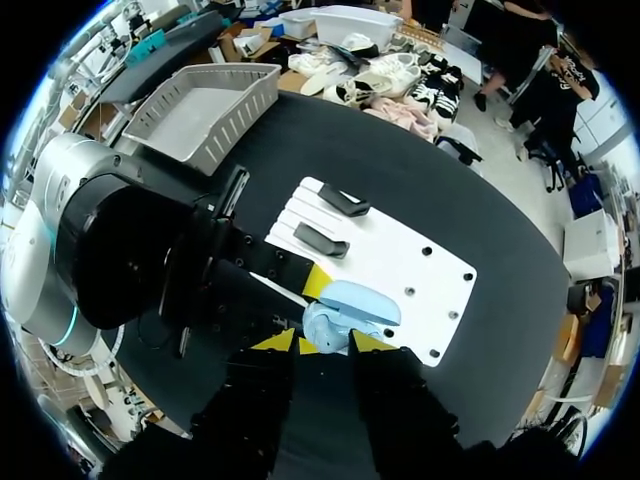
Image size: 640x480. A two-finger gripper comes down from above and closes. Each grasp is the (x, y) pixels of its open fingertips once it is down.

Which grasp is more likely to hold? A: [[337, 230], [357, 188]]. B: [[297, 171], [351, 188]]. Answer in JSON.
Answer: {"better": "A", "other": "misses"}

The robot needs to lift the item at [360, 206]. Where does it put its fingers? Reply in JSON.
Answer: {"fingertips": [[335, 219], [349, 193]]}

